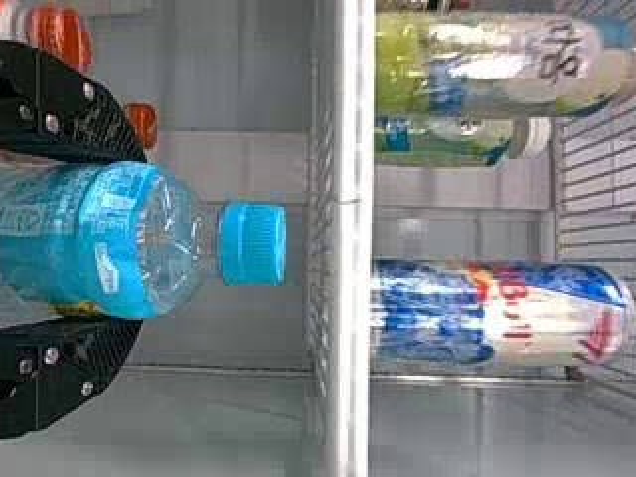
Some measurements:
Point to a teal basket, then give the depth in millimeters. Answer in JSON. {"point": null, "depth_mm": null}
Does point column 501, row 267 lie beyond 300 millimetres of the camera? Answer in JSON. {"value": false}
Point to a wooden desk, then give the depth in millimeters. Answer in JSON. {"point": null, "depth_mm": null}
